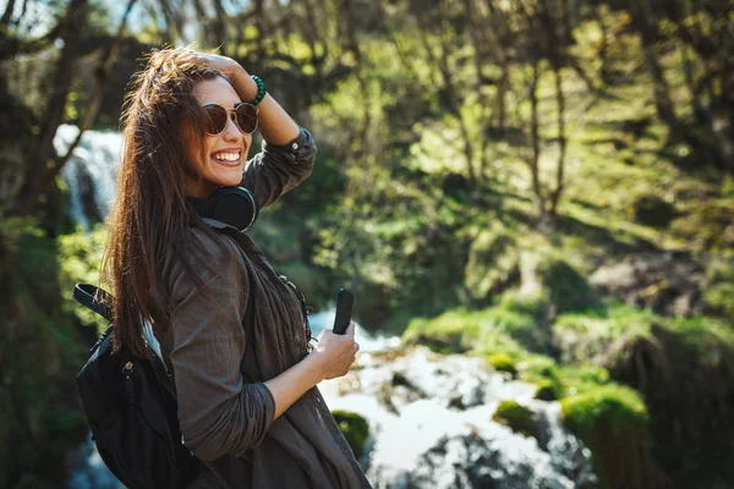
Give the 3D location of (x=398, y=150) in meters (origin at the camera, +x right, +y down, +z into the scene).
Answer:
(0.61, -1.84, 14.18)

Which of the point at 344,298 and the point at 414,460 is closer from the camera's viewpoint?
the point at 344,298

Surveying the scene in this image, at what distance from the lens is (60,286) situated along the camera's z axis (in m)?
7.63

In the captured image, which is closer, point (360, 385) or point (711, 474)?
point (360, 385)

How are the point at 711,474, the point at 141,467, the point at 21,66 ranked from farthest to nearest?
1. the point at 711,474
2. the point at 21,66
3. the point at 141,467

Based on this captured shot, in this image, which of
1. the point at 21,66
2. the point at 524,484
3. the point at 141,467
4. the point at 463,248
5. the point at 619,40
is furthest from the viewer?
the point at 619,40

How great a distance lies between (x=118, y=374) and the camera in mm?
1458

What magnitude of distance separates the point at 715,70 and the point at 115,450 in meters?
13.3

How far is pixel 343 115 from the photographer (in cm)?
1314

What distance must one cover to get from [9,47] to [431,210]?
8382 millimetres

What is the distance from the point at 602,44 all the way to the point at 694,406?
384 inches

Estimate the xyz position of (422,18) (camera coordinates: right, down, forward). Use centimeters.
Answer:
(105, -426, 1362)

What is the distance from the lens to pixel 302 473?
1455 millimetres

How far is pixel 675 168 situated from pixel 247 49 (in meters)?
7.70

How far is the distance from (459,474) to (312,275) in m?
6.82

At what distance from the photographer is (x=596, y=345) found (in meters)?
7.92

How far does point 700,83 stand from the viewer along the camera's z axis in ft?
41.2

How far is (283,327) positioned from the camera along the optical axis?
1505 mm

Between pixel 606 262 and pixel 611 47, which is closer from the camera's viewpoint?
pixel 606 262

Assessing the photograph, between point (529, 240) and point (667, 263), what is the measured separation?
192 cm

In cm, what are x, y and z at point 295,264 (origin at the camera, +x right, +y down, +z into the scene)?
(-119, 34, 1202)

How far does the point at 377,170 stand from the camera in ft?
42.1

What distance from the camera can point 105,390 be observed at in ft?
4.70
